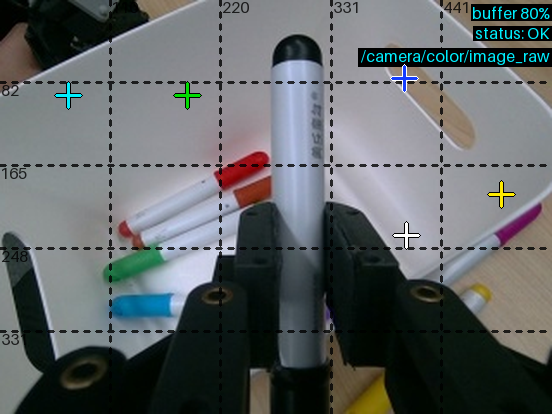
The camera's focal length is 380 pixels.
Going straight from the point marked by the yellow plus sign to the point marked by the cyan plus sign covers 9.4 in.
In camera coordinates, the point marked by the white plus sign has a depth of 11.1 in.
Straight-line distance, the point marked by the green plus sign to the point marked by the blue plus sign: 8.3 in.
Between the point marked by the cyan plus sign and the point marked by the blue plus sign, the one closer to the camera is the point marked by the cyan plus sign.
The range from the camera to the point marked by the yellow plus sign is 7.7 in.
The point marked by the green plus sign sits 9.9 in from the camera.
